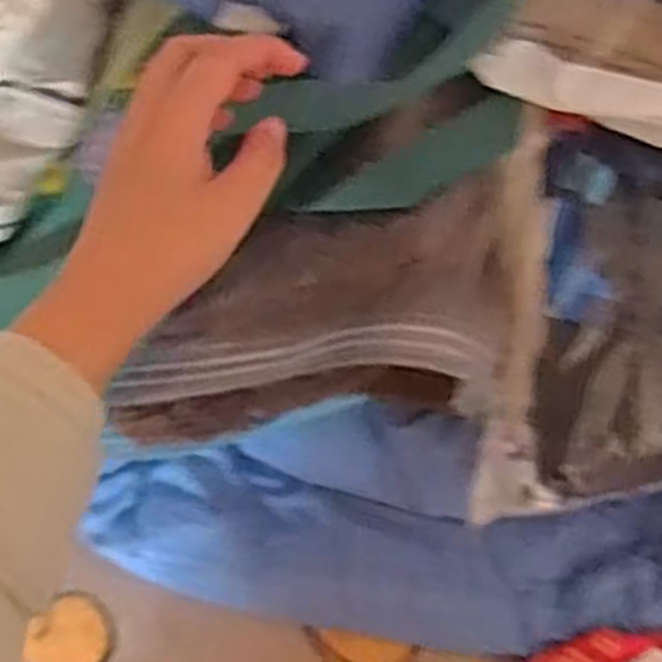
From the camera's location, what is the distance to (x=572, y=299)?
543 mm

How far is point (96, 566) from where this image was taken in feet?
2.255

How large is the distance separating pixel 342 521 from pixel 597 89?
1.077ft

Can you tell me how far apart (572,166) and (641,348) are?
10.6cm

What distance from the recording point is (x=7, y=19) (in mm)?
471

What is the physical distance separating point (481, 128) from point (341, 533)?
296 mm

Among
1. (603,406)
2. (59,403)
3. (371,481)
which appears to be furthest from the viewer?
(371,481)

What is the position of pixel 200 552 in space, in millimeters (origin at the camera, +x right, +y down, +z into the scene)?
(-85, 145, 682)

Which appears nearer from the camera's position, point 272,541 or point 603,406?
point 603,406

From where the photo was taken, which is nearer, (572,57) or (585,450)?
(572,57)

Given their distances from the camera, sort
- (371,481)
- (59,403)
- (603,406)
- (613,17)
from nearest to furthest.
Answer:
(59,403)
(613,17)
(603,406)
(371,481)

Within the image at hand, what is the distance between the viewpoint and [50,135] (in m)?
0.538

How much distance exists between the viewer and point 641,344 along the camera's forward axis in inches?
21.30

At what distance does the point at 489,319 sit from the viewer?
1.846 feet

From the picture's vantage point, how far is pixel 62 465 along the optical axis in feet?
1.238

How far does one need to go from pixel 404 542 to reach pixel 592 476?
5.96 inches

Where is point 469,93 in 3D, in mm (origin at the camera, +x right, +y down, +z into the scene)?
(71, -121, 503)

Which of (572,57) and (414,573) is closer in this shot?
(572,57)

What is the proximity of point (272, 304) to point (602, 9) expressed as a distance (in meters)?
0.217

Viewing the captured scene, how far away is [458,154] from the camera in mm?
507

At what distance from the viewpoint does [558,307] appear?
1.808 feet

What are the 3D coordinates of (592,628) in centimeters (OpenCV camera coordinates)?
(16.3, 18.3, 63.3)

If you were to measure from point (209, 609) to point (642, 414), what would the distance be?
1.029 feet
